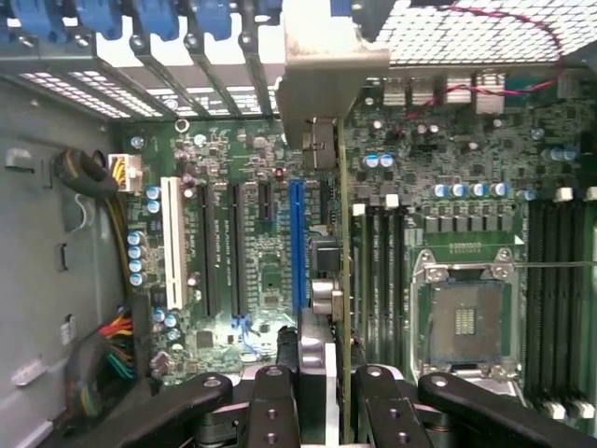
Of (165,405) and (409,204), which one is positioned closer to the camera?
(165,405)

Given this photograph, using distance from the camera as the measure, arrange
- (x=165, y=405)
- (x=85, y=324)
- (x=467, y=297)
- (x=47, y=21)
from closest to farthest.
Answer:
(x=165, y=405), (x=47, y=21), (x=85, y=324), (x=467, y=297)

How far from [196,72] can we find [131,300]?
0.15m

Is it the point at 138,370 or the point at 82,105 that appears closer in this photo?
the point at 82,105

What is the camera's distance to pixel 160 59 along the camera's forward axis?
144 mm

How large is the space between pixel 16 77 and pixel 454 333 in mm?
285

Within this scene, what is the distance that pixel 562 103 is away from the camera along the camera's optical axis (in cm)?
24.8

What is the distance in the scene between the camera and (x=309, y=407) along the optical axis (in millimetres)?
108

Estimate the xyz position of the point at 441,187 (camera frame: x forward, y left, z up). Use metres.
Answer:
(0.242, -0.095, 0.027)

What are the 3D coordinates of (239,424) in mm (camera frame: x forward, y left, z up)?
(93, 15, -50)

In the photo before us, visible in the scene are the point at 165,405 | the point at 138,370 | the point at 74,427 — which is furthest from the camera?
the point at 138,370

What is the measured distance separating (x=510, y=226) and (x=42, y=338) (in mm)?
281

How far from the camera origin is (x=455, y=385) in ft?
0.32

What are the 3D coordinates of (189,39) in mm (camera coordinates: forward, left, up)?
(135, 40, 70)

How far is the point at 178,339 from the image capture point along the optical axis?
254 millimetres

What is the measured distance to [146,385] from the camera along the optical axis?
229mm

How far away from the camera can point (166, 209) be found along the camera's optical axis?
0.24 meters

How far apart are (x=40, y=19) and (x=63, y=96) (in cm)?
6.3

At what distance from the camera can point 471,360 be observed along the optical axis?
25.6 centimetres

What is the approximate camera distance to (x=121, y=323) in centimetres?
22.3

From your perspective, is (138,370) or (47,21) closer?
(47,21)

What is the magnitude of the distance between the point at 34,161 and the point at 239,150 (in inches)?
4.54

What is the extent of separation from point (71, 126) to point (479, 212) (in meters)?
0.26
